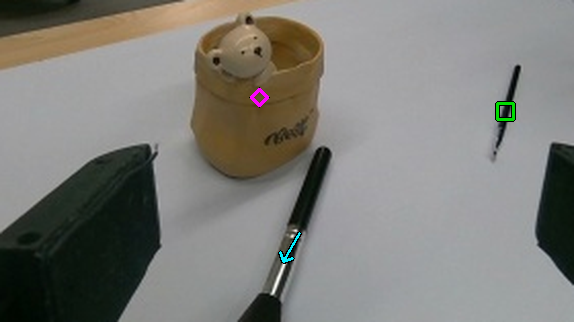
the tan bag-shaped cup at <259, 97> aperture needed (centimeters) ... 7.4
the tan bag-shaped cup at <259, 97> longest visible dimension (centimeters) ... 10.5
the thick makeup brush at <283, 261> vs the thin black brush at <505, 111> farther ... thin black brush
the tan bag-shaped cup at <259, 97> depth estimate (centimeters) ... 24.9
